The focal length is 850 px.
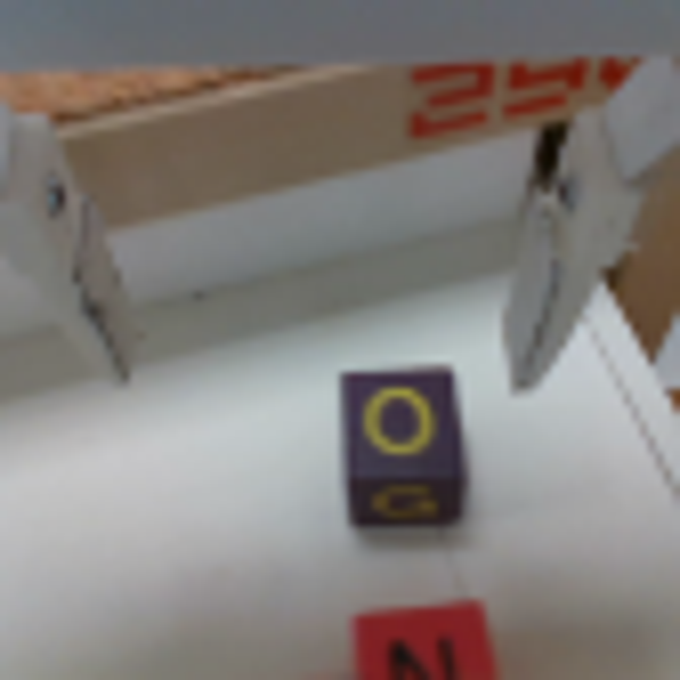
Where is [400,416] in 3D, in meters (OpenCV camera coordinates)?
(0.015, 0.021, 0.239)

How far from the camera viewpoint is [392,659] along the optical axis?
209 millimetres

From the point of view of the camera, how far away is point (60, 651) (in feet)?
0.811

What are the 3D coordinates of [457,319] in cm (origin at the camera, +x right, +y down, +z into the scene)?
(3.9, -0.8, 30.1)

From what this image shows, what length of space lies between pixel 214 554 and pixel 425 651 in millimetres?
79

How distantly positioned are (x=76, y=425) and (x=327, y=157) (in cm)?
12.6

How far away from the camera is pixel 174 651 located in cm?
24.6

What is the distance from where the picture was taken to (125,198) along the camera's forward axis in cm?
23.0

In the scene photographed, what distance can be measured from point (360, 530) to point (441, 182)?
12.0 cm

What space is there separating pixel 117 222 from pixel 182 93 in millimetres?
42

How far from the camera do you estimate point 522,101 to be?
0.237 meters

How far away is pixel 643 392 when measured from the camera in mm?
281

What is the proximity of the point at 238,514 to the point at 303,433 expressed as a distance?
3.4 cm

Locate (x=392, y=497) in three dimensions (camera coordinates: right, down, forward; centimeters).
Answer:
(1.3, 4.4, 24.0)

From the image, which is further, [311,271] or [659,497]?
[311,271]

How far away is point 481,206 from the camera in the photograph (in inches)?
12.15

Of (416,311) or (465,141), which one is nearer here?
(465,141)

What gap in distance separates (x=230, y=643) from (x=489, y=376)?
0.389ft

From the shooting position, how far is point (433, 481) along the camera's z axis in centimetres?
23.1

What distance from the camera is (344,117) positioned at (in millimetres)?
226
